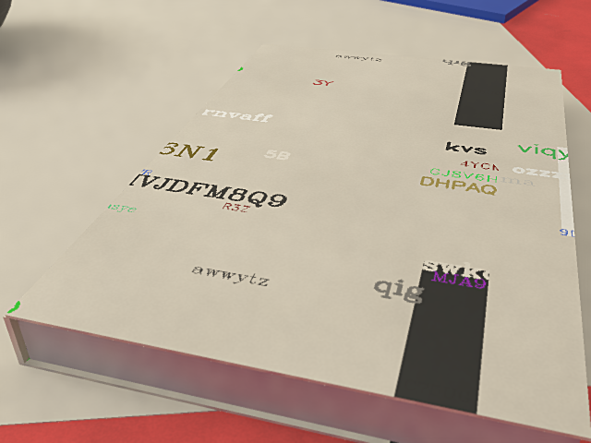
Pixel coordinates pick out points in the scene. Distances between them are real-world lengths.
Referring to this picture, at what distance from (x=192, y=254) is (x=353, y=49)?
239 millimetres

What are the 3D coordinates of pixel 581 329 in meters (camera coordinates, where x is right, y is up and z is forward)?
(0.075, -0.028, 0.176)

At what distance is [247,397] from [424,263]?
6.5 centimetres

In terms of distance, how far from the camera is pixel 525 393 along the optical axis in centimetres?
15.9

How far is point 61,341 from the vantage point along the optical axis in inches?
7.35

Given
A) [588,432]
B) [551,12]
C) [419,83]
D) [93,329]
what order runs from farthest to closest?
[551,12], [419,83], [93,329], [588,432]

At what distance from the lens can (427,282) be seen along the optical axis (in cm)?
19.3

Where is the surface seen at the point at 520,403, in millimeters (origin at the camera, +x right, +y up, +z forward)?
(52, -42, 156)

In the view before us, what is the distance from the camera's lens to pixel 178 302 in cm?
18.7

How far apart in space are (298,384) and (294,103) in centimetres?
15.7

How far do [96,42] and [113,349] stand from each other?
290 mm

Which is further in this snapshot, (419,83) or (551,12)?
(551,12)

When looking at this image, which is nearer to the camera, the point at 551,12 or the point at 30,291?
the point at 30,291

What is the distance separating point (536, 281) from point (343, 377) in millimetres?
68

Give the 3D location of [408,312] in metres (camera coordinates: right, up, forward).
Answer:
(0.031, -0.025, 0.183)

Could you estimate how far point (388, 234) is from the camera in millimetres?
213

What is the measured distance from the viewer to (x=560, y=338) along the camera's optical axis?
0.569ft

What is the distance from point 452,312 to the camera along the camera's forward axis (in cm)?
18.2

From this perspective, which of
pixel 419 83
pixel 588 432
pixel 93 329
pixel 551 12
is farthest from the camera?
pixel 551 12

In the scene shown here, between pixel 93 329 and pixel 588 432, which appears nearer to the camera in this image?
pixel 588 432

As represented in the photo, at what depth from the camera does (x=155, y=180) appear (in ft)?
0.795

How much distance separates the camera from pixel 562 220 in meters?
0.218

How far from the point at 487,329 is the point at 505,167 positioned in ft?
0.293
